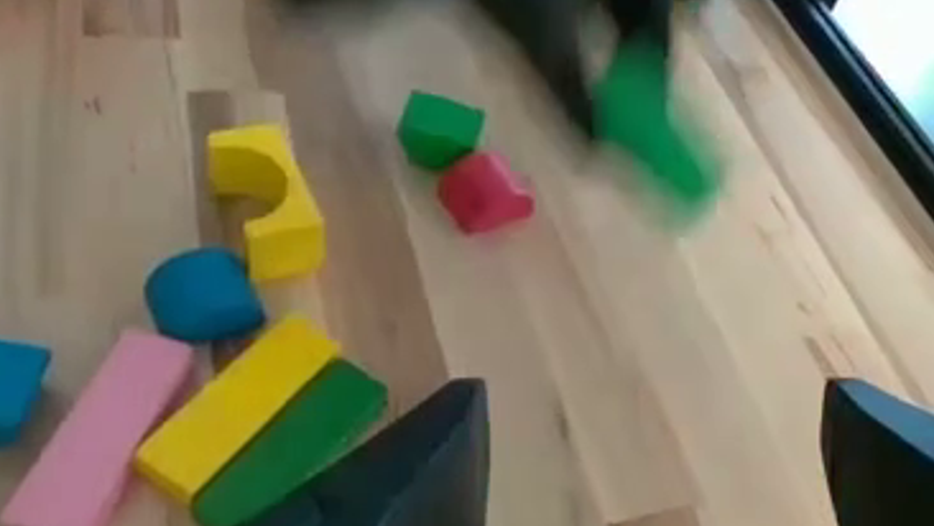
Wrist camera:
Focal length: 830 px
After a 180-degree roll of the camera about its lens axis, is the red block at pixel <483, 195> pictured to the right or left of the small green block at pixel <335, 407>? Left.
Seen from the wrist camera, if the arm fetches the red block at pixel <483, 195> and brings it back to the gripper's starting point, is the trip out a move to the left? Yes.
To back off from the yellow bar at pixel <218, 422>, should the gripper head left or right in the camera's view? Right.
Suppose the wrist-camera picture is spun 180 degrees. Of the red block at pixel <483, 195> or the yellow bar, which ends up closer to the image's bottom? The red block.
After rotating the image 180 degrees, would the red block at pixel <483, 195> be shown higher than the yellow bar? No.
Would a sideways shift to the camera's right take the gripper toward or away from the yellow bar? Away from.
